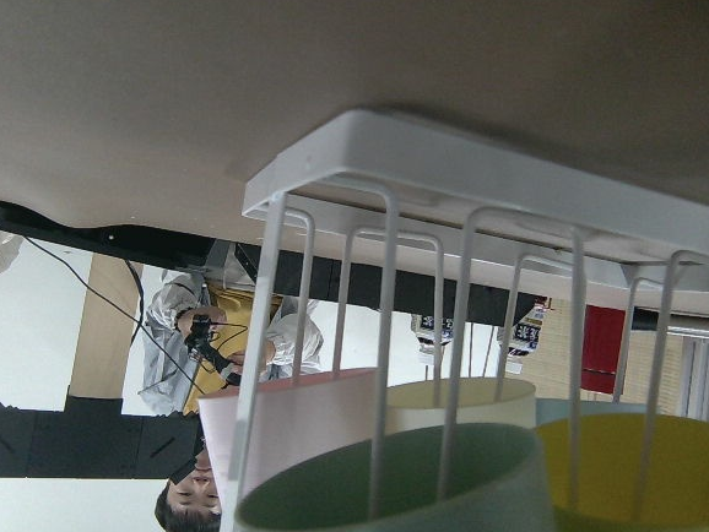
> Please tell me the depth of the surface at column 568, row 454 as seen from the camera. Round it.
19 cm
> Estimate the distance between the camera and the surface at column 88, row 144. Round it.
21 cm
> Depth comparison between the surface at column 258, row 309 and the surface at column 637, row 157: which is farther?
the surface at column 258, row 309
> If I drew a straight line from the surface at column 182, row 72 to the surface at column 568, row 454, how long would it be? Round it.
16 cm
> Depth of the surface at column 698, row 53 from the viewer? Round it.
8 cm
> how far away is the surface at column 698, row 53 from the surface at column 258, row 309
Round it.
14 cm
> The surface at column 80, row 202 is how far from the camera? Round it.
40 cm
